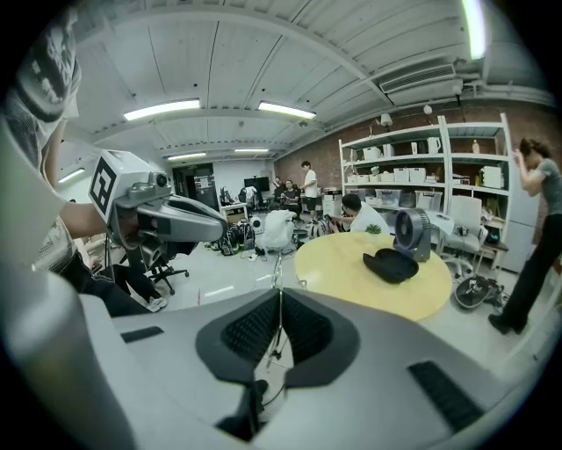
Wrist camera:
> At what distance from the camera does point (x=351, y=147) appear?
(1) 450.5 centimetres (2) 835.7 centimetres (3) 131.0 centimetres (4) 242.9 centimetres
(4) 242.9 centimetres
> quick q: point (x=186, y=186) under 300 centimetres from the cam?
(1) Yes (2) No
(2) No
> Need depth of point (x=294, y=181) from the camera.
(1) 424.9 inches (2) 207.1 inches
(2) 207.1 inches
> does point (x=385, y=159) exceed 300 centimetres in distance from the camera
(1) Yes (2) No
(2) No
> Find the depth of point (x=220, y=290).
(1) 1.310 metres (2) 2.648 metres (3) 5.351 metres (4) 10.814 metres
(1) 1.310 metres
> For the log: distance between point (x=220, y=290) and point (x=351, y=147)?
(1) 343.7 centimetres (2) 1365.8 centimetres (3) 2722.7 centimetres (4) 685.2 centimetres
(1) 343.7 centimetres
